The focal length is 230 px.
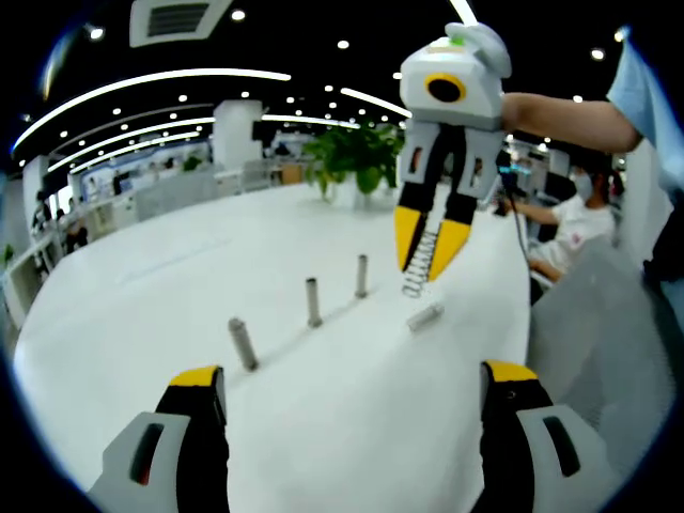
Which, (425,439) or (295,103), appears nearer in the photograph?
(425,439)

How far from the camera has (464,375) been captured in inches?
7.02

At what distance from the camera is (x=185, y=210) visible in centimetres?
78.6

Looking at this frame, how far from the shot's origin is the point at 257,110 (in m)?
3.83

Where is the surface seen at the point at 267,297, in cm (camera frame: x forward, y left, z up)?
(28.8, 10.8, -4.8)

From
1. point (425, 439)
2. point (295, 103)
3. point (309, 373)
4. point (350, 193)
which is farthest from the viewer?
point (295, 103)

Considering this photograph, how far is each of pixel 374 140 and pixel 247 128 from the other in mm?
4668

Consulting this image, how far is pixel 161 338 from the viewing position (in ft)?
0.64

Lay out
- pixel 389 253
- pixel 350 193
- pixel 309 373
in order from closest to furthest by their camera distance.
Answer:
pixel 309 373 → pixel 389 253 → pixel 350 193

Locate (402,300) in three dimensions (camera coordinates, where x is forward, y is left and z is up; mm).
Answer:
(291, -72, -51)

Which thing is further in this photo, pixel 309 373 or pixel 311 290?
pixel 311 290

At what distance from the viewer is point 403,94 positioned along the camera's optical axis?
0.13 m

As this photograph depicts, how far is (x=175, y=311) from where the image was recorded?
0.787ft

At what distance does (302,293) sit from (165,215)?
884mm

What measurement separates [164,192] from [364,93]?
5.22 meters

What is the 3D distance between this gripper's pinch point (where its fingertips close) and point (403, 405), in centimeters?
8.5

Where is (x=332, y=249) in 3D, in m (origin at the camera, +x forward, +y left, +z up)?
(0.430, 0.029, 0.024)

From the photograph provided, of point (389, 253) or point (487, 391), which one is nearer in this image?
point (487, 391)

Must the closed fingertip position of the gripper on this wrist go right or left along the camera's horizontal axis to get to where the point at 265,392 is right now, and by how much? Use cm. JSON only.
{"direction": "left", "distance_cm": 7.5}

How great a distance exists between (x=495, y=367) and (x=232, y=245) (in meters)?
0.49

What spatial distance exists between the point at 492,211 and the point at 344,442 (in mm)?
1078

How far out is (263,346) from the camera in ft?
0.69

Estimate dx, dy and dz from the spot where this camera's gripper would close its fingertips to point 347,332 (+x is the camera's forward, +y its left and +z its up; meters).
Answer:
(0.122, 0.004, -0.018)

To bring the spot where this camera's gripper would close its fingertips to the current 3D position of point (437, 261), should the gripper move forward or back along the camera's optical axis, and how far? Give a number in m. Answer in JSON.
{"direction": "forward", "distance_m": 0.035}

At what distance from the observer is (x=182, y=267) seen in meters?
0.35

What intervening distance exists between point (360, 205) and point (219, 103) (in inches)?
195.47

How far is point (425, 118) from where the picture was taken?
0.488 feet
